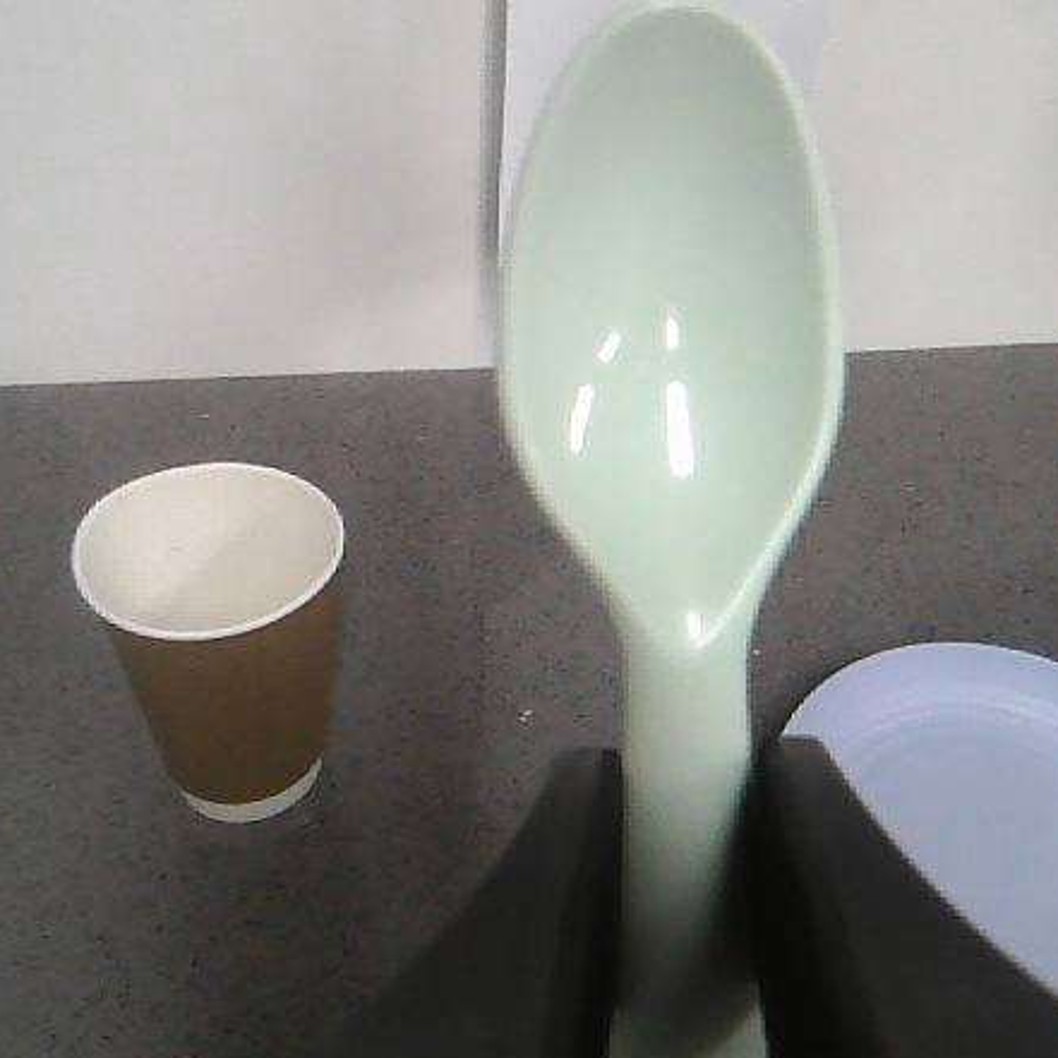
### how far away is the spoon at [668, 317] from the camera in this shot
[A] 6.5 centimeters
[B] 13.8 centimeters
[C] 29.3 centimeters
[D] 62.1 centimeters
[B]

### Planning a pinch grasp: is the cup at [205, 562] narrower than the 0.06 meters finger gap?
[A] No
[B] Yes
[A]

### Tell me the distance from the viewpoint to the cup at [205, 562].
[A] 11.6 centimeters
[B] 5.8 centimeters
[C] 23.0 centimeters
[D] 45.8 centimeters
[D]

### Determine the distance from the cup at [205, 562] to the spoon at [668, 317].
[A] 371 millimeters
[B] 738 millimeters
[A]

